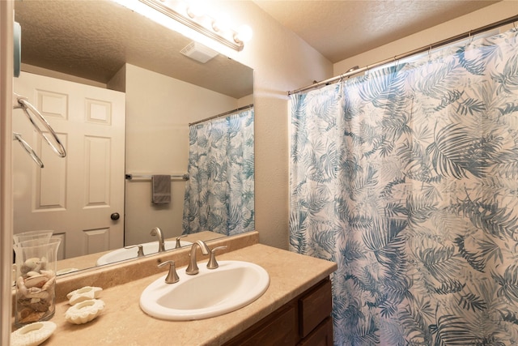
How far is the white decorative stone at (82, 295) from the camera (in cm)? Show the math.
Edges: (67, 298), (102, 289)
Physical size ≈ 11.8 cm
Size in pixels = √((102 - 67)² + (298 - 289)²) = 36 px
Focal length ≈ 220 px
Distance from the camera = focal length × physical size / size in pixels = 220 × 11.8 / 36 = 72.1 cm
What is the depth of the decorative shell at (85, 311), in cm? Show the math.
Edges: (65, 318), (105, 305)
Physical size ≈ 11.8 cm
Size in pixels = √((105 - 65)² + (318 - 305)²) = 42 px
Distance from the camera = focal length × physical size / size in pixels = 220 × 11.8 / 42 = 61.8 cm
